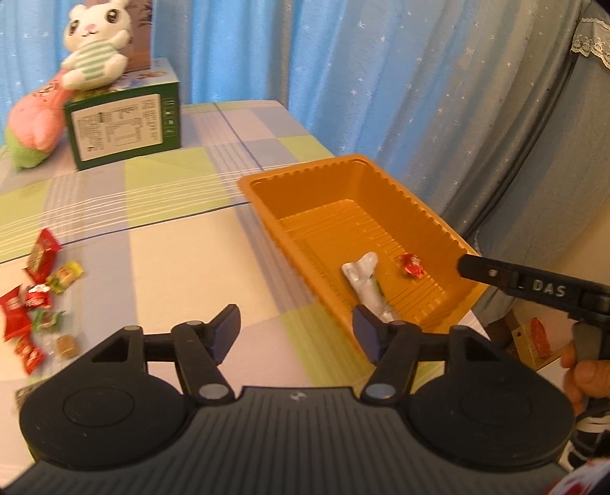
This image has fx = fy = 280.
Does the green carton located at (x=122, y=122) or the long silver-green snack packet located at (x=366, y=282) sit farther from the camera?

the green carton

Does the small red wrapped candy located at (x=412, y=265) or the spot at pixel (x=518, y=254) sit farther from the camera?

the spot at pixel (x=518, y=254)

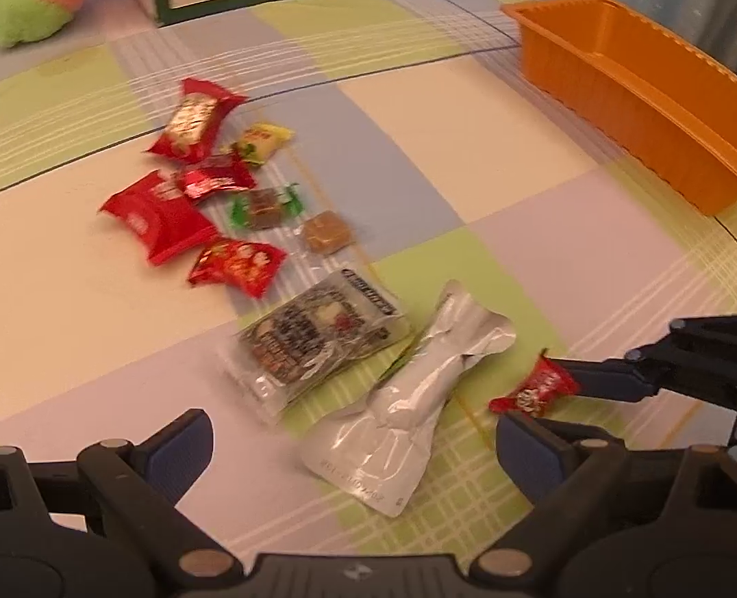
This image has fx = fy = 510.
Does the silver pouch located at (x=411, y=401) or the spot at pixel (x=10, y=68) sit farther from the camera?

the spot at pixel (x=10, y=68)

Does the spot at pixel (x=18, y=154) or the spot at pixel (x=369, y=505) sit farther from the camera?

the spot at pixel (x=18, y=154)

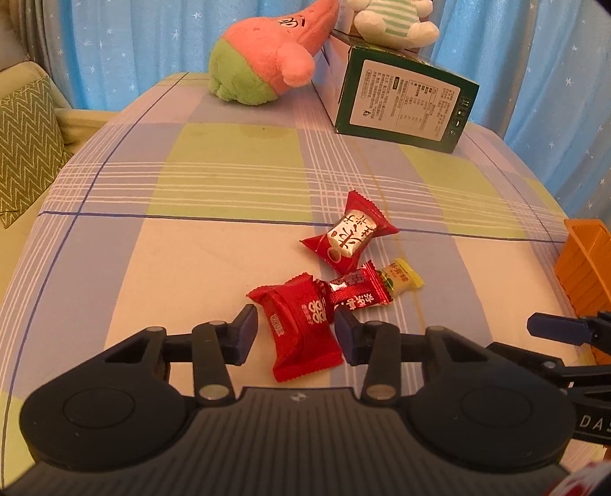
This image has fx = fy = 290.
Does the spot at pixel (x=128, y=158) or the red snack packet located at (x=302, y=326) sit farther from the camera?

the spot at pixel (x=128, y=158)

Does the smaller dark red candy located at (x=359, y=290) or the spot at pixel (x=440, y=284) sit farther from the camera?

the spot at pixel (x=440, y=284)

